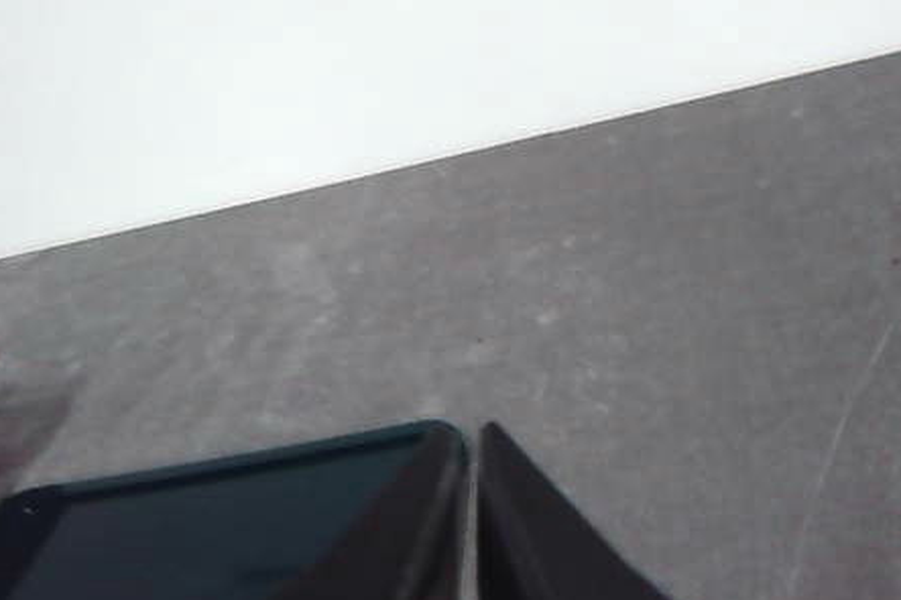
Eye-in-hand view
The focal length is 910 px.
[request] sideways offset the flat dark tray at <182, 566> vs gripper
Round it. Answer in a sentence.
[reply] Relative to the jaws, the side-to-side position of the flat dark tray at <182, 566> is 13 centimetres to the left.
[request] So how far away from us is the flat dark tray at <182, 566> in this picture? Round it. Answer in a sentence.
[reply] Judging by eye, the flat dark tray at <182, 566> is 42 centimetres from the camera.
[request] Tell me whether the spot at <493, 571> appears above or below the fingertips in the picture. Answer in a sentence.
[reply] In the picture, the spot at <493, 571> is below the fingertips.
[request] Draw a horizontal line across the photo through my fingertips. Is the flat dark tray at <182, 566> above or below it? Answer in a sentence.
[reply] The flat dark tray at <182, 566> appears below the fingertips in the photo.
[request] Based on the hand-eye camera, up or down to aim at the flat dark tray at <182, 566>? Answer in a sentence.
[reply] To line up on the flat dark tray at <182, 566>, the camera view shows the gripper should go down.
